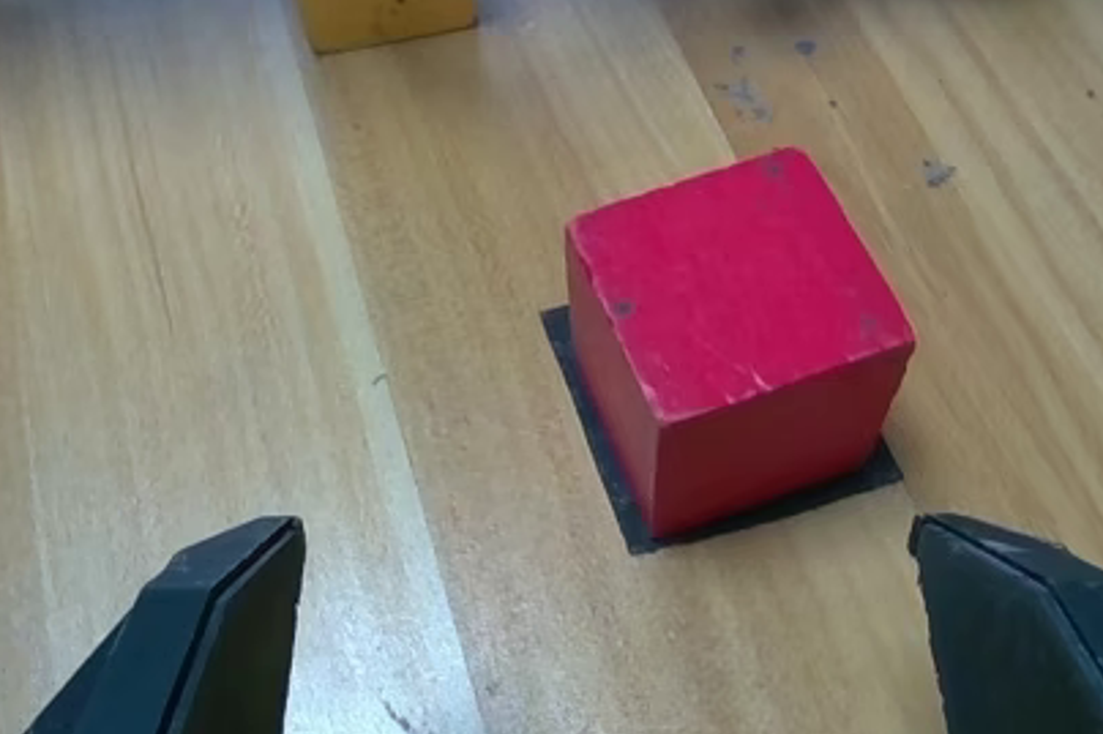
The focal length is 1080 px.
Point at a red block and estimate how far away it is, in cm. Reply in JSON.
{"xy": [743, 326], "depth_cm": 15.9}
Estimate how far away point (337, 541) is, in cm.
18.9
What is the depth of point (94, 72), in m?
0.246
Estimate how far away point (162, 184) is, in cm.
22.9
